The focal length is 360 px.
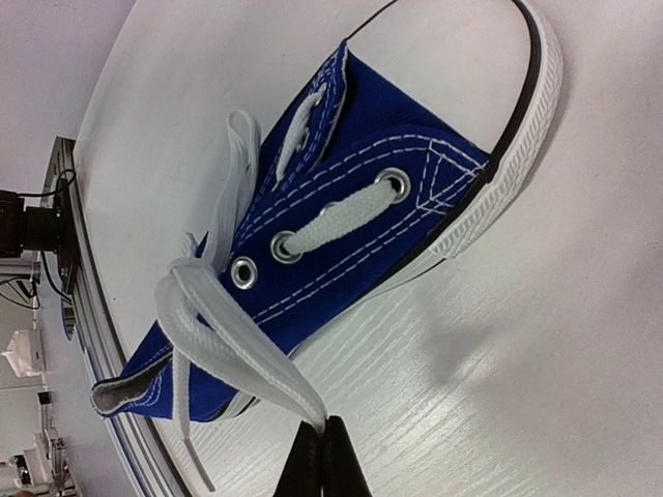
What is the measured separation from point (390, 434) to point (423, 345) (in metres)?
0.043

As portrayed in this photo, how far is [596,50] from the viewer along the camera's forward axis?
89 millimetres

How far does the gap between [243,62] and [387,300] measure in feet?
0.574

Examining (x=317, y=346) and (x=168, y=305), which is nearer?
(x=168, y=305)

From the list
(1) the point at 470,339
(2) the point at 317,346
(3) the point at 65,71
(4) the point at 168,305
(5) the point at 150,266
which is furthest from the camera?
(3) the point at 65,71

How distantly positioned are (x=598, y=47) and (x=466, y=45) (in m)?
0.064

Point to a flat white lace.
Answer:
(238, 352)

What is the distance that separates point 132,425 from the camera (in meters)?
0.269

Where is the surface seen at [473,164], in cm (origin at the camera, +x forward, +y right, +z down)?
(8.7, 4.0, -2.3)

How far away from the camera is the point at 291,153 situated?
0.119 m

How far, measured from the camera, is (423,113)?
87 millimetres

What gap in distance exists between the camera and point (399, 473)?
0.130 m

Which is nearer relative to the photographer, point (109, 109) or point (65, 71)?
point (109, 109)

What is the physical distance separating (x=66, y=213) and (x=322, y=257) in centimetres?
48.5

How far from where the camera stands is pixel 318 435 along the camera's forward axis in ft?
0.272

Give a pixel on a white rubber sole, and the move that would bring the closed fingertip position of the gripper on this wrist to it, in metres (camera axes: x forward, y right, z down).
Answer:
(510, 178), offset (-0.003, 0.051, -0.071)

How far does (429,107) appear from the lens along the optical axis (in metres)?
0.086

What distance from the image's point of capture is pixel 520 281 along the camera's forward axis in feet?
0.355

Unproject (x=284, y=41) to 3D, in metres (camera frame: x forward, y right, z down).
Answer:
(0.185, -0.023, -0.122)
